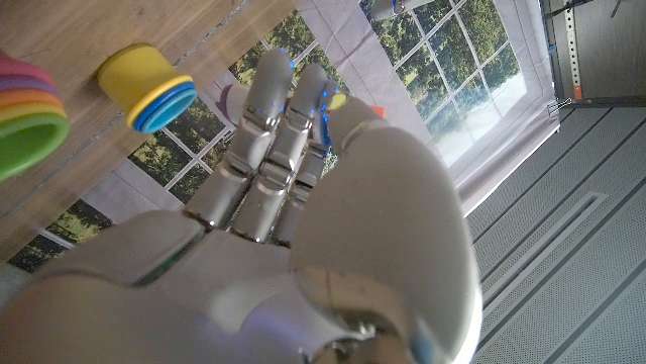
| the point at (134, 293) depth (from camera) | 5 cm |
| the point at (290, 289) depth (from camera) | 6 cm |
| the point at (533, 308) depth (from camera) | 109 cm |
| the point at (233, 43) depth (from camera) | 45 cm |
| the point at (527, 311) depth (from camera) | 110 cm |
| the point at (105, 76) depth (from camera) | 22 cm |
